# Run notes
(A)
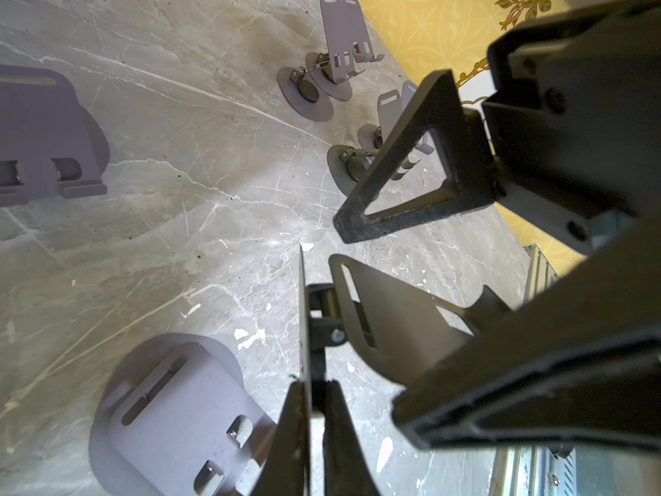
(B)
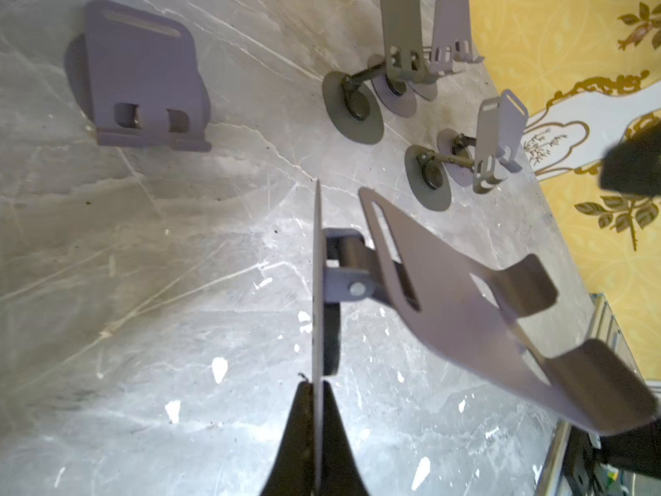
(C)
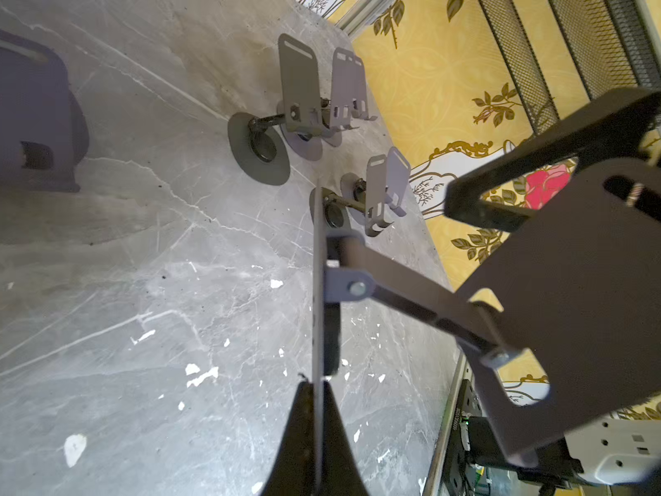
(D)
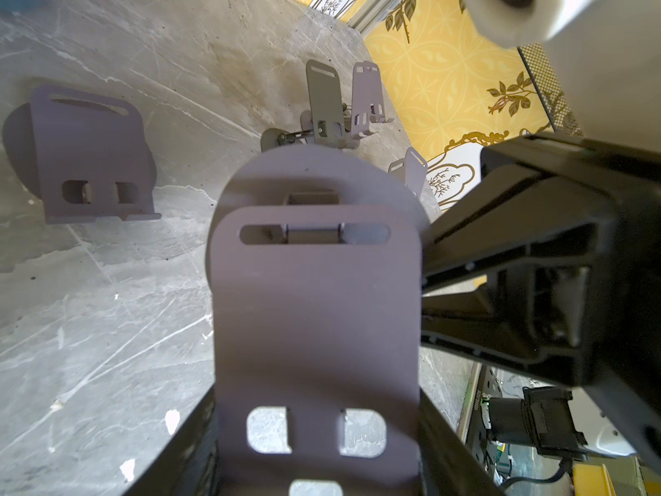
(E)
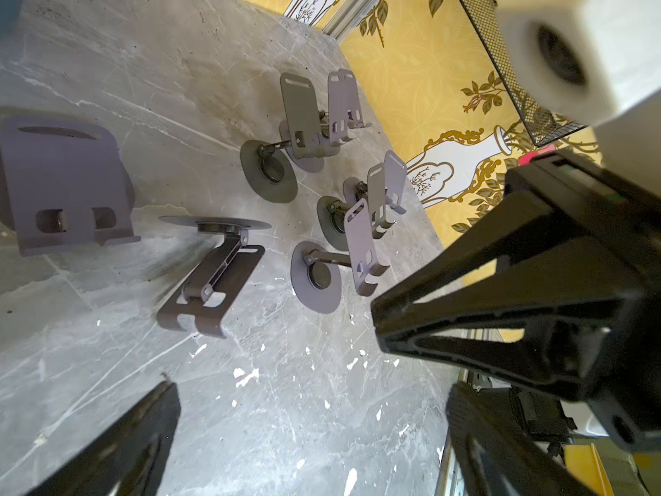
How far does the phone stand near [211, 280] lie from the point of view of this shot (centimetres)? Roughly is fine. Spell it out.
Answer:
Twenty centimetres
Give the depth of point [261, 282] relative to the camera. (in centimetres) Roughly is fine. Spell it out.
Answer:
Twenty-eight centimetres
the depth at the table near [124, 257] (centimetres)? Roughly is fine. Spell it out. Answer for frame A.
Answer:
Eighteen centimetres
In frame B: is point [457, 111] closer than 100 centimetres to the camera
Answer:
Yes
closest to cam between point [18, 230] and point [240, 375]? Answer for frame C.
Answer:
Point [18, 230]
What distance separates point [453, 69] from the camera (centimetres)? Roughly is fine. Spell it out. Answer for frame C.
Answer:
Sixty-one centimetres
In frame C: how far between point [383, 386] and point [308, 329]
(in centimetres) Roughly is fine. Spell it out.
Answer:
Fourteen centimetres
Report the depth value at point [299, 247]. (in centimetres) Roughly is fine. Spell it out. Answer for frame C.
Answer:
Thirty-one centimetres
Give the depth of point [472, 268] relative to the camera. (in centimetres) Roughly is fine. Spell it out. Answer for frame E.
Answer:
Eleven centimetres
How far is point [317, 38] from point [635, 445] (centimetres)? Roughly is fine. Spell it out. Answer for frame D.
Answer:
Fifty-nine centimetres
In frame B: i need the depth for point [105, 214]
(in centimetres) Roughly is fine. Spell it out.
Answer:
Fifteen centimetres
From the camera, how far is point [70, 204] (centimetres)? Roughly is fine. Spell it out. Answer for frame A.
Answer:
Seventeen centimetres
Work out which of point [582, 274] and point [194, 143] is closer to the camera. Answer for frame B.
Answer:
Point [194, 143]
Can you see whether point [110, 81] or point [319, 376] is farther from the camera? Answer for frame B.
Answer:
Point [110, 81]
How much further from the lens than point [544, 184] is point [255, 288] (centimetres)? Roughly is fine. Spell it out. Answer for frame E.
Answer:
Sixteen centimetres
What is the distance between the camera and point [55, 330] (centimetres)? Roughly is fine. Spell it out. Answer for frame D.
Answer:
Fifteen centimetres
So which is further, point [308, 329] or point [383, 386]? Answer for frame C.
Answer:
Point [383, 386]
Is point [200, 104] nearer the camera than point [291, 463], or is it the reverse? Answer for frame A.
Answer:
Point [291, 463]
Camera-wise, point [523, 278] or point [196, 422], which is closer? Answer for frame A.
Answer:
Point [196, 422]
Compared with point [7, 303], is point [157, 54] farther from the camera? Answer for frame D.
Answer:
Yes
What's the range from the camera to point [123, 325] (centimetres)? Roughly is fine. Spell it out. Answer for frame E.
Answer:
Eighteen centimetres
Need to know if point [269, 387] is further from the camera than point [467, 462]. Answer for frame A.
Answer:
No
